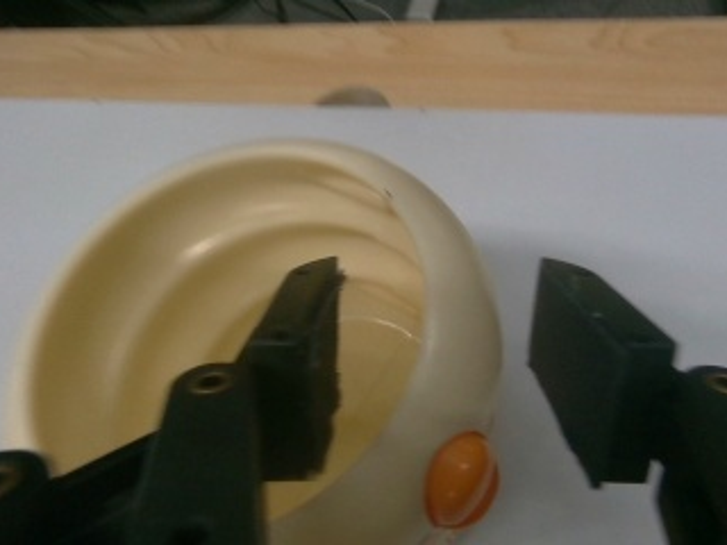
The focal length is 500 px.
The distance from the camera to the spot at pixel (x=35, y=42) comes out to 40 cm.
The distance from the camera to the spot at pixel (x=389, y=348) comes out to 18 cm.
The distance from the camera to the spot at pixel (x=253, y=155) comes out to 11 cm.
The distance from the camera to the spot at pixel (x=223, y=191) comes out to 12 cm.
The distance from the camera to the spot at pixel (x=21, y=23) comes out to 129 cm.
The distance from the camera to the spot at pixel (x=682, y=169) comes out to 20 cm.
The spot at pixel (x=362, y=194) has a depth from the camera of 12 cm.
